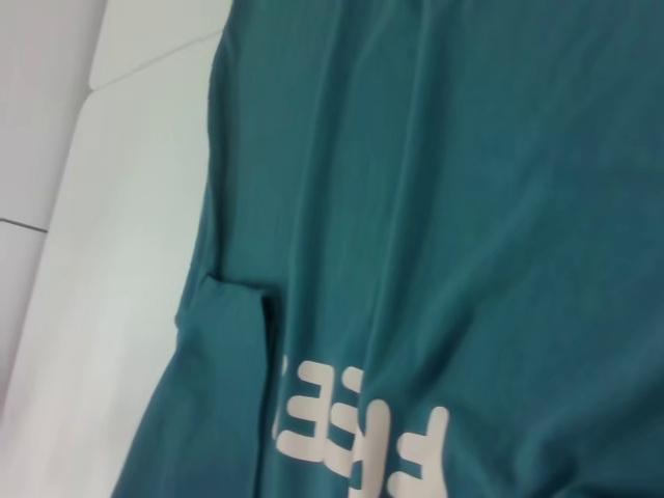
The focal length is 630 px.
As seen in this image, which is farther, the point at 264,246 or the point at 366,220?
the point at 264,246

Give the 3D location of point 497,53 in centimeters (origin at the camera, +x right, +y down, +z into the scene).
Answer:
(8.3, -10.3, 32.9)

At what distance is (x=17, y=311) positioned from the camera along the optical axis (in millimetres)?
771

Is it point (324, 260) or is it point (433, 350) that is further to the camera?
point (324, 260)

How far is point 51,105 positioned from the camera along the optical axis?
2.632ft

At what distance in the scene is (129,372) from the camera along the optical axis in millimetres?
543

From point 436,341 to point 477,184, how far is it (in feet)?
0.268

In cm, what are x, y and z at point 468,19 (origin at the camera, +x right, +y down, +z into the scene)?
(7.2, -12.8, 34.9)

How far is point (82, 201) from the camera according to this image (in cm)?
72.4

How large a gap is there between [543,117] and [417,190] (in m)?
0.073

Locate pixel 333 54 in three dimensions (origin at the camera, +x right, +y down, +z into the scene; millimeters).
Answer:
(-3, -132, 421)

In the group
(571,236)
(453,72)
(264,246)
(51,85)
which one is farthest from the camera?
(51,85)

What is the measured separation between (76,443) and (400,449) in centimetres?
39.4

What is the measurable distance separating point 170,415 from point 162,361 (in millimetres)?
66

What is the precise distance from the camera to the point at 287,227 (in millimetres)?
423

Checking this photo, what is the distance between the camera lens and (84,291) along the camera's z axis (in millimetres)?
658

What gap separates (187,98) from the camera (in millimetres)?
592

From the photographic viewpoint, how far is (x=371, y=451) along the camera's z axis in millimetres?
308

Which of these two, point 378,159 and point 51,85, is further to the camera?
point 51,85

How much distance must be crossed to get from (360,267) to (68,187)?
1.756ft

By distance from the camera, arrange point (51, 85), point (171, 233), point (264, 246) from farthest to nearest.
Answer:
1. point (51, 85)
2. point (171, 233)
3. point (264, 246)

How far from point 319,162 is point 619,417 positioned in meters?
0.240

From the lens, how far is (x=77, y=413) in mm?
597
